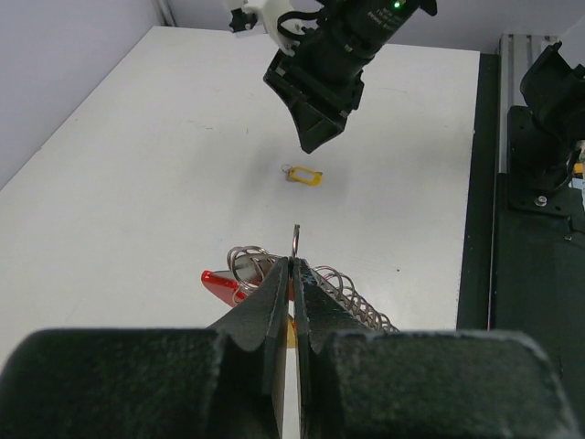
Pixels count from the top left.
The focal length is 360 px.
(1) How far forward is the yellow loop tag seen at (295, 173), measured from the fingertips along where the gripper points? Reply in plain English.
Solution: 0.312 m.
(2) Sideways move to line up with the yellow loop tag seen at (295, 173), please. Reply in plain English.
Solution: Just about 0.003 m right.
